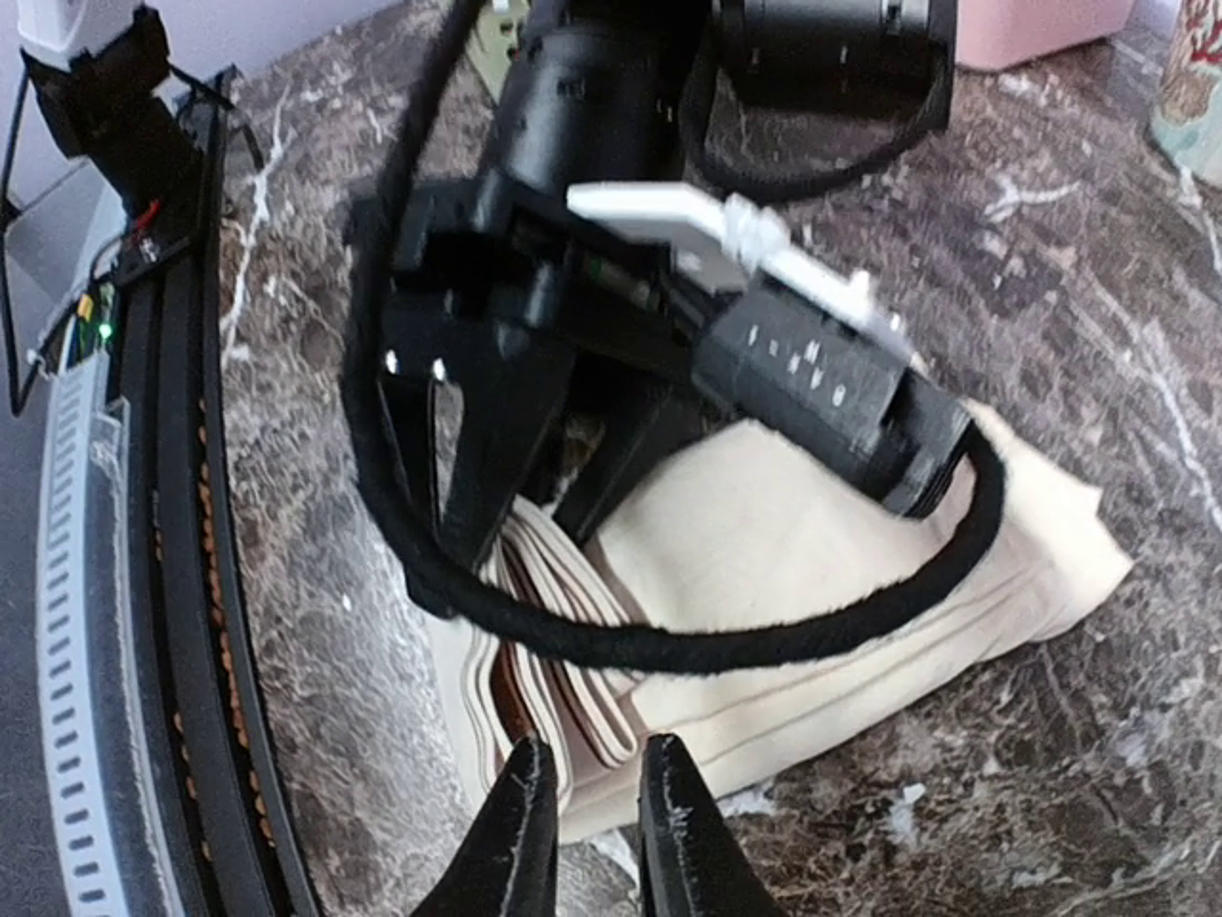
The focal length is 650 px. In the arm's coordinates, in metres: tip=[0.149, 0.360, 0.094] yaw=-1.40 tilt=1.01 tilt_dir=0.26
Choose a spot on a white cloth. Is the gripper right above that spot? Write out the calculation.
White cloth: pixel (739, 535)
Going straight down, the gripper lands at: (639, 805)
Error right in the picture ≈ 0.032 m
Error up in the picture ≈ 0.075 m
Picture right, in the arm's axes = (cos(yaw), sin(yaw)) = (cos(-1.40), sin(-1.40)) = (0.170, -0.985)
Picture up, in the arm's axes = (-sin(yaw), cos(yaw)) = (0.985, 0.170)
Move = error right × picture right + error up × picture up = 0.032 × (0.170, -0.985) + 0.075 × (0.985, 0.170) = (0.079, -0.019) m
New position = tip + move = (0.149, 0.360) + (0.079, -0.019) = (0.228, 0.341) m
Distance to move = √(0.079² + (-0.019)²) = 0.081 m
Lined up (within 0.02 m)? 0.081 ≥ 0.02, so no
